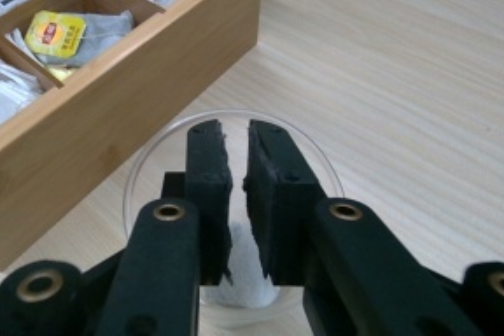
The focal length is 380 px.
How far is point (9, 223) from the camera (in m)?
0.188
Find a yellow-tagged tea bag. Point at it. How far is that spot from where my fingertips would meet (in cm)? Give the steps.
Where the fingertips would meet: pixel (230, 147), depth ≈ 11.2 cm
Yellow-tagged tea bag: pixel (60, 35), depth ≈ 22.2 cm
Forward = object depth − fingertip depth = 22.2 − 11.2 = 11.0 cm
Right of the fingertips ≈ -9.1 cm
Down from the fingertips ≈ -5.9 cm
Straight-line distance = √(forward² + right² + down²) = √(11.0² + (-9.1)² + (-5.9)²) = 15.4 cm
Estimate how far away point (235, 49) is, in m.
0.277
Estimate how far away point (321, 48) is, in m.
0.293
